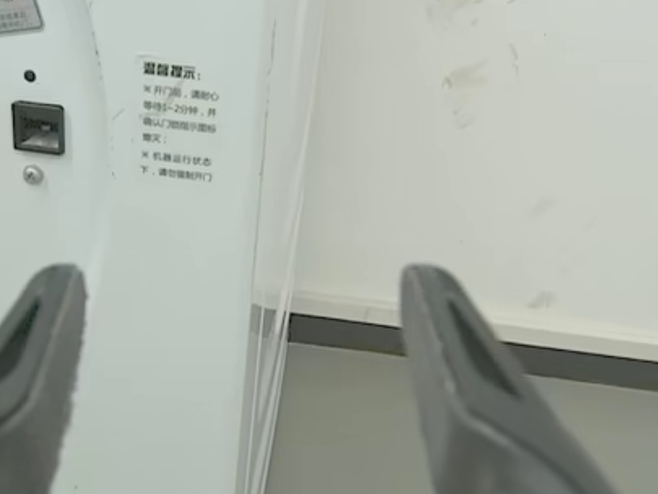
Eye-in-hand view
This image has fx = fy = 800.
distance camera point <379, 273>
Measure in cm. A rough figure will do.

Around 100 cm

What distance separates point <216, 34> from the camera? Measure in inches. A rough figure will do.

Around 11 in

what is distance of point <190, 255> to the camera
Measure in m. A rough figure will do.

Around 0.33 m

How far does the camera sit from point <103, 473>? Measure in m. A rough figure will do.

Around 0.39 m

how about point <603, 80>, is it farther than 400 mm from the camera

Yes

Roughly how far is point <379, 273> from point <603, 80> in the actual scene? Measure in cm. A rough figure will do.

Around 33 cm

